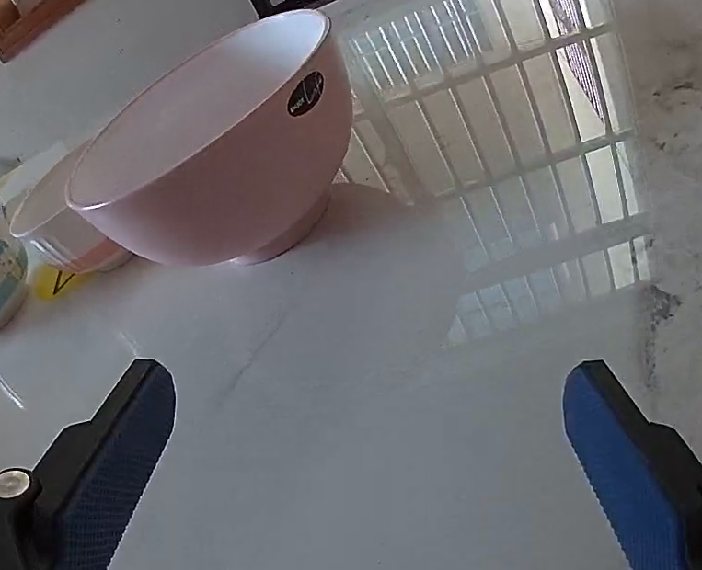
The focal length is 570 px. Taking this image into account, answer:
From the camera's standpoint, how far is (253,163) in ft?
0.653

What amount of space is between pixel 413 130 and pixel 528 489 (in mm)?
203

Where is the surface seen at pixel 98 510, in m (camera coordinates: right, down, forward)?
(-0.039, 0.037, 0.078)

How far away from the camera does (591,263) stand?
180 mm

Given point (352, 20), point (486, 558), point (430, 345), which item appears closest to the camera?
point (486, 558)

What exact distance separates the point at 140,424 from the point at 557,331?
127mm

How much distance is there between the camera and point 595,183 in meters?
0.202

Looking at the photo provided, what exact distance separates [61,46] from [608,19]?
125.6 cm

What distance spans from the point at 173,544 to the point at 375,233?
152mm

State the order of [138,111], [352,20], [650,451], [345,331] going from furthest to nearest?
[352,20] > [138,111] > [345,331] > [650,451]

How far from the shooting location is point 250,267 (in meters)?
0.273

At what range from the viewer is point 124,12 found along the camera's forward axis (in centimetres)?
106.5

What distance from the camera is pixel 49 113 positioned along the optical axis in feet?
4.120

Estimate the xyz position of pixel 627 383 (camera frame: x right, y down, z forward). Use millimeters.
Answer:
(78, 30, 147)

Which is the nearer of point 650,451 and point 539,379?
point 650,451

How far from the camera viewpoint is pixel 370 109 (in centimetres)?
32.8

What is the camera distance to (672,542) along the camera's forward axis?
2.55 inches

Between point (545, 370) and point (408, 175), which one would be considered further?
point (408, 175)

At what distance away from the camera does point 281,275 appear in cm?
25.7

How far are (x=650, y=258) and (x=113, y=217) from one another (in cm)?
19.7

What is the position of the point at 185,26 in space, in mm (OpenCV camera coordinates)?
(-360, -544, 1085)

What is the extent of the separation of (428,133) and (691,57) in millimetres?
141

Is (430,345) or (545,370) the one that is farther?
(430,345)
